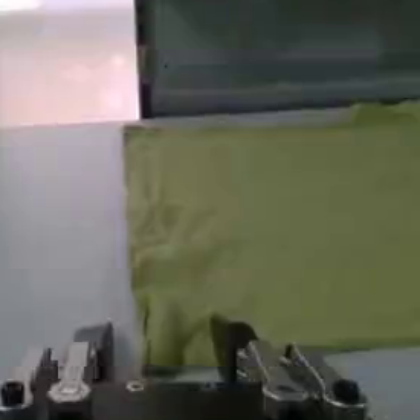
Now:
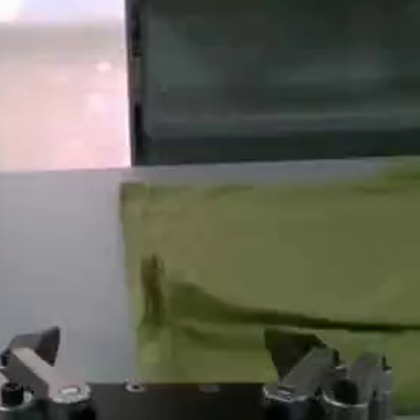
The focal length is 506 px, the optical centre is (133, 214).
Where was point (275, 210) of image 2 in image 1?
[250, 142]
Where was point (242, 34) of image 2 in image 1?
[244, 15]
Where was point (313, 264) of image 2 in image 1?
[272, 172]
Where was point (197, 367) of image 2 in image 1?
[170, 226]
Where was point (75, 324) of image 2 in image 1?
[81, 209]
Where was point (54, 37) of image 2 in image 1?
[67, 23]
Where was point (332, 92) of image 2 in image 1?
[330, 67]
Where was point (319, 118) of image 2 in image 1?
[315, 89]
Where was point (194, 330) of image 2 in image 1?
[171, 208]
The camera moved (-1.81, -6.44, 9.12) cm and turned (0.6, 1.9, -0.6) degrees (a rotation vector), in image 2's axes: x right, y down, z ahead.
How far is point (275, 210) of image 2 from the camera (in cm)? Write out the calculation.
In image 1: (250, 142)
Lens distortion: small
With the camera's turn undone = (250, 142) rotated by (-0.6, -1.9, 0.6) degrees = (233, 149)
Shift in y = 149 − 210 = -61 px
Pixels from centre = 149 − 214 = -65 px
Depth = (focal length × move down − pixels from centre × move ahead) ÷ shift = (506 × (-6.44) − (-65) × 9.12) ÷ (-61) = (-3258.64 − (-592.8)) ÷ (-61) = -2665.84 ÷ (-61) = 43.7 cm
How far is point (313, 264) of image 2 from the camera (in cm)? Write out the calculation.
In image 1: (272, 172)
Lens distortion: small
With the camera's turn undone = (272, 172) rotated by (-0.6, -1.9, 0.6) degrees = (254, 179)
Shift in y = 179 − 264 = -85 px
Pixels from centre = 179 − 214 = -35 px
Depth = (focal length × move down − pixels from centre × move ahead) ÷ shift = (506 × (-6.44) − (-35) × 9.12) ÷ (-85) = (-3258.64 − (-319.2)) ÷ (-85) = -2939.44 ÷ (-85) = 34.6 cm
